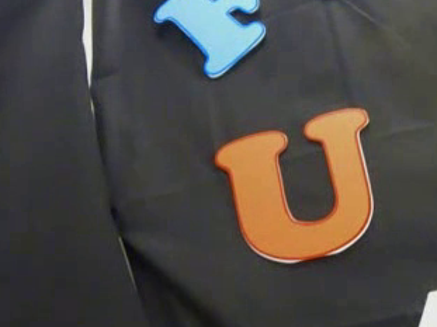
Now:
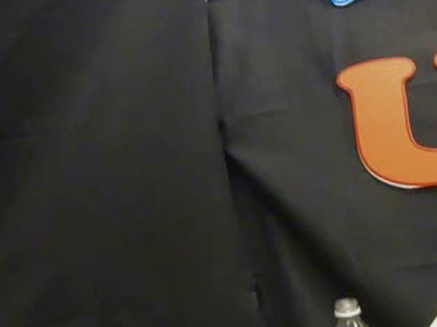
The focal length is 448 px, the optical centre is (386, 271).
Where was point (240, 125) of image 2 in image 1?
[132, 211]
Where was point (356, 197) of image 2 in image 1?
[244, 274]
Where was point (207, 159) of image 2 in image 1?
[105, 246]
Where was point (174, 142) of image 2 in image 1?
[73, 234]
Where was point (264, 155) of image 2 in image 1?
[156, 237]
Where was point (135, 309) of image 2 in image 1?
out of view
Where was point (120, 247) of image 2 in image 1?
out of view
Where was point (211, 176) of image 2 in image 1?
[111, 262]
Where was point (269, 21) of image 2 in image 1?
[148, 100]
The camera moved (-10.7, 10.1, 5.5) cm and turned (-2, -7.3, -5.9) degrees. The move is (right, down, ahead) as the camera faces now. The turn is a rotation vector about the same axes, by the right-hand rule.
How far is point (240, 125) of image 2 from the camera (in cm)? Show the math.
Same point in image 1: (132, 211)
Lens distortion: too large to triangulate
Depth by eye ~ 77.3 cm
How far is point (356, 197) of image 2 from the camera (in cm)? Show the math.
Same point in image 1: (244, 274)
Lens distortion: too large to triangulate
Depth by eye ~ 78.1 cm
